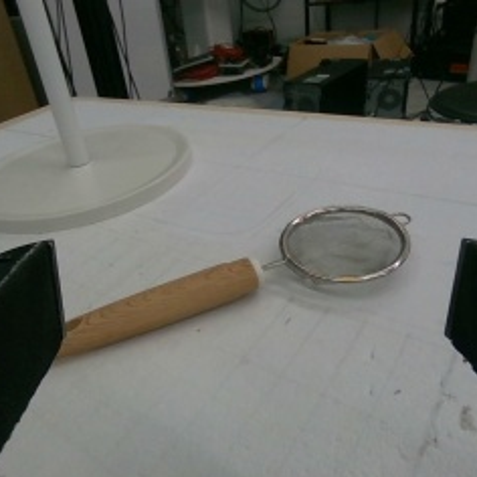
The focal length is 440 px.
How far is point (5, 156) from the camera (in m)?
0.467
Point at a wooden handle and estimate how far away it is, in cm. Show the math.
Position in the image: (209, 288)
Edge pixels: (151, 290), (163, 324)
Apparent size = √((163 − 151)² + (324 − 290)²) = 36 px
Real size ≈ 1.8 cm
Distance = focal length × real size ÷ apparent size = 440 × 1.8 ÷ 36 = 22.0 cm
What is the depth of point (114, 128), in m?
0.494
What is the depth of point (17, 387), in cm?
7.7
